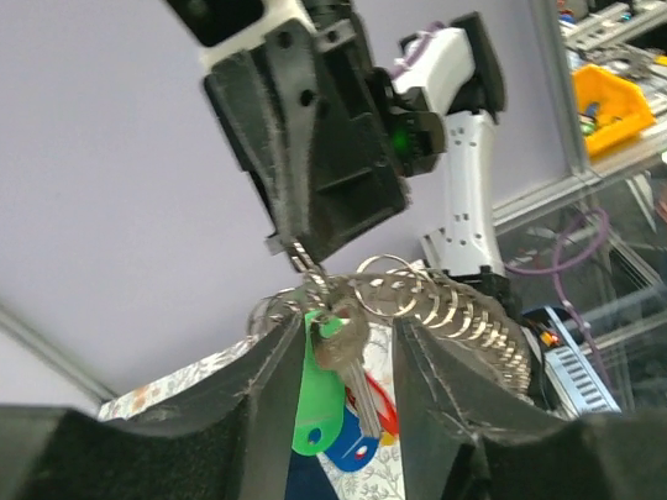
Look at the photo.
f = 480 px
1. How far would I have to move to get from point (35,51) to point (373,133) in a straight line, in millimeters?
Close to 644 millimeters.
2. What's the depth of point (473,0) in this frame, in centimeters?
It's roughly 66.9 centimeters from the lens.
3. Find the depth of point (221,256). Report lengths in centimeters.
Somewhere near 86.8 centimeters.
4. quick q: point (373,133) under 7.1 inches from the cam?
No
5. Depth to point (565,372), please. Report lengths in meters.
Roughly 0.548 meters.
